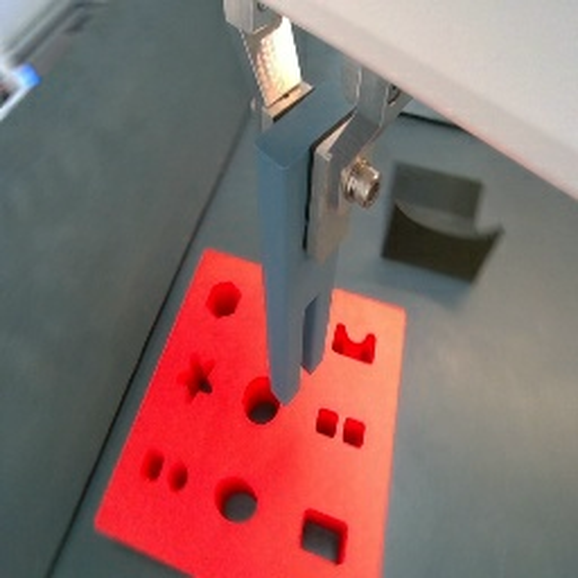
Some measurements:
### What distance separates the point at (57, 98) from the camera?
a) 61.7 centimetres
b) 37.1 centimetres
b

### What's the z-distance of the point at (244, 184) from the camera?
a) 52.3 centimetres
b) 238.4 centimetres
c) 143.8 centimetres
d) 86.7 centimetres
a

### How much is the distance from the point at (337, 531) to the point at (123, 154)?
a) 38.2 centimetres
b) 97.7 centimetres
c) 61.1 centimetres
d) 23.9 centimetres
a

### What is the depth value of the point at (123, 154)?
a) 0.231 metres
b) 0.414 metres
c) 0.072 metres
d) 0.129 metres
b

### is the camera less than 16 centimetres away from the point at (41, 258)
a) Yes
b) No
b

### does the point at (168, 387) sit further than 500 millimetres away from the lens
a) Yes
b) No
b

